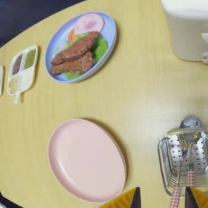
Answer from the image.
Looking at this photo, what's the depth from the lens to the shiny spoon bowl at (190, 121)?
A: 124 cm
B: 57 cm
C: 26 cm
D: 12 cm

C

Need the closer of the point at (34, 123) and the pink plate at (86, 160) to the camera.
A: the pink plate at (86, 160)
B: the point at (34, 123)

A

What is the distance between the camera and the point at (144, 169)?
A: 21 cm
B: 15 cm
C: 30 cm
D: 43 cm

C

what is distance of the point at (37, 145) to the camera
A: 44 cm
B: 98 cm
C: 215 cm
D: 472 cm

A

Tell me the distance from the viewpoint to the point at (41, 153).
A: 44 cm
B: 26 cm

A

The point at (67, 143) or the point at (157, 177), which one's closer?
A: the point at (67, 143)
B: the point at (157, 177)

B

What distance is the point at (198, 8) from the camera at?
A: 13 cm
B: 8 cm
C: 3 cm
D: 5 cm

A

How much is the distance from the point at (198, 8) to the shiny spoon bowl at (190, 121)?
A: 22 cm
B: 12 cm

A

